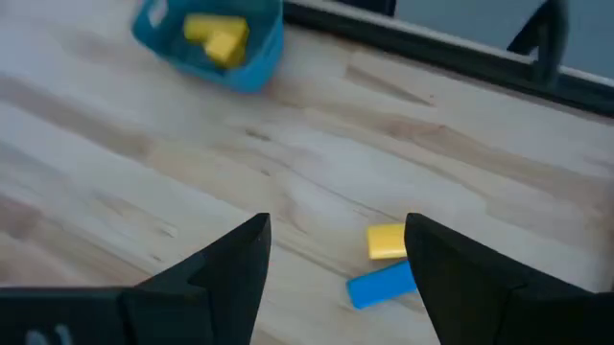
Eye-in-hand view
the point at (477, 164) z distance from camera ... 31 centimeters.
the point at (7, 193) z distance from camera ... 36 centimeters.
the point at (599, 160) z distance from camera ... 29 centimeters.
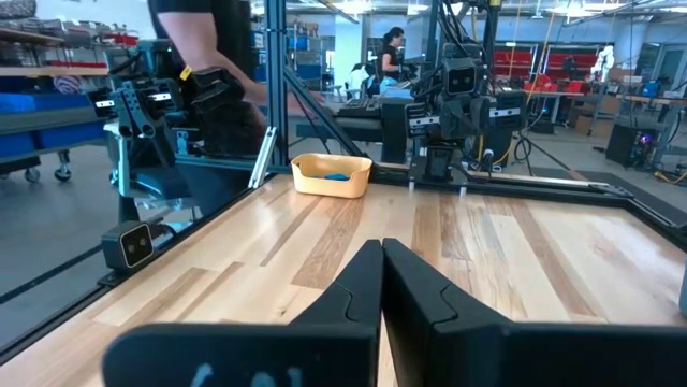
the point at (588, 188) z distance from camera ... 76 centimeters.
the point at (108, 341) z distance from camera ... 31 centimeters.
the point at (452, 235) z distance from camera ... 55 centimeters.
